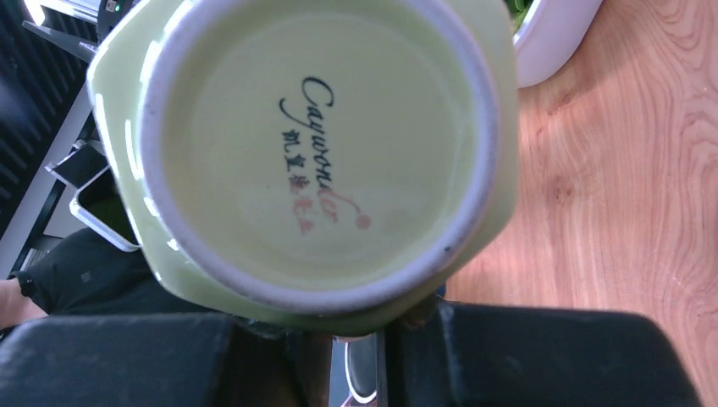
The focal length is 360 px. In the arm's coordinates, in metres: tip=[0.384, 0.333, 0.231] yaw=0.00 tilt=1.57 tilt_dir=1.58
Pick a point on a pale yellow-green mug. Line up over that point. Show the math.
Pale yellow-green mug: pixel (325, 144)
Where the gripper would land: (647, 331)
Gap right in the image ≈ 0.068 m, after correcting for the viewing angle (in raw pixels, the point is left of the landing spot)
Gap up in the image ≈ -0.024 m, after correcting for the viewing angle (in raw pixels, the point is above the landing spot)
Image right, in the arm's axes = (cos(yaw), sin(yaw)) = (cos(0.00), sin(0.00)) = (1.000, 0.000)
Image up, in the arm's axes = (-sin(yaw), cos(yaw)) = (0.000, 1.000)
Move = gap right × image right + gap up × image up = 0.068 × (1.000, 0.000) + (-0.024) × (0.000, 1.000) = (0.068, -0.024) m
Goal = tip + move = (0.384, 0.333) + (0.068, -0.024) = (0.452, 0.309) m
Length of the move = √(0.068² + (-0.024)²) = 0.072 m
Lined up before moving (within 0.02 m)? 0.072 ≥ 0.02, so no
